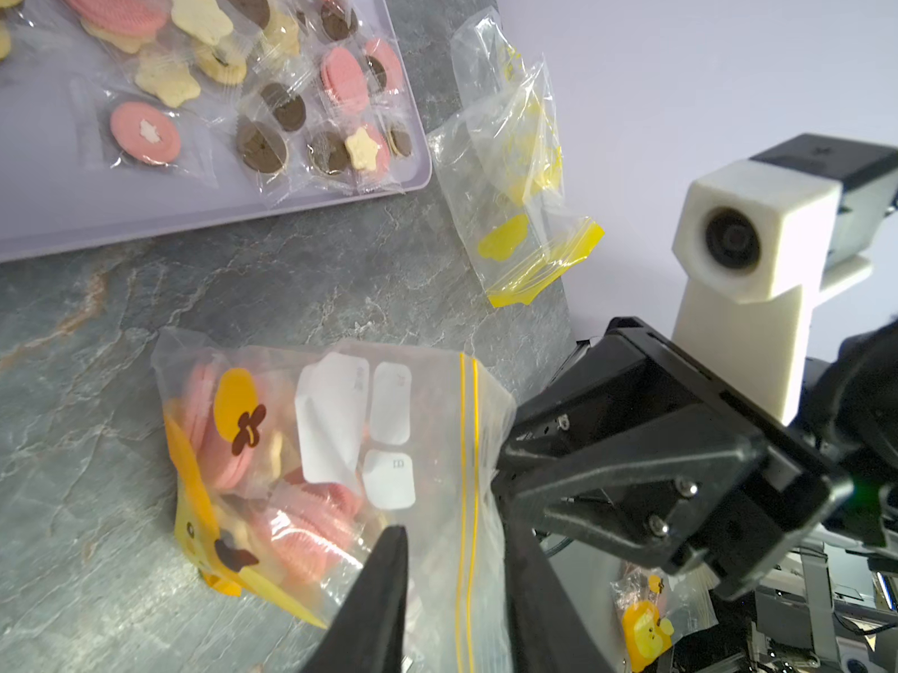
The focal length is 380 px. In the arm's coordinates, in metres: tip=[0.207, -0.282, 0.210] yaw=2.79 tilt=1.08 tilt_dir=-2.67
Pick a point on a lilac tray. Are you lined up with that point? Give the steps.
Lilac tray: pixel (4, 199)
Going straight down, the gripper lands at: (180, 482)
Error right in the image ≈ -0.086 m
Error up in the image ≈ 0.122 m
Image right, in the arm's axes = (cos(yaw), sin(yaw)) = (cos(2.79), sin(2.79)) = (-0.939, 0.344)
Image up, in the arm's axes = (-sin(yaw), cos(yaw)) = (-0.344, -0.939)
Move = error right × image right + error up × image up = -0.086 × (-0.939, 0.344) + 0.122 × (-0.344, -0.939) = (0.039, -0.144) m
Goal = tip + move = (0.207, -0.282) + (0.039, -0.144) = (0.246, -0.426) m
Distance to move = √(0.039² + (-0.144)²) = 0.149 m
Lined up (within 0.02 m)? 0.149 ≥ 0.02, so no
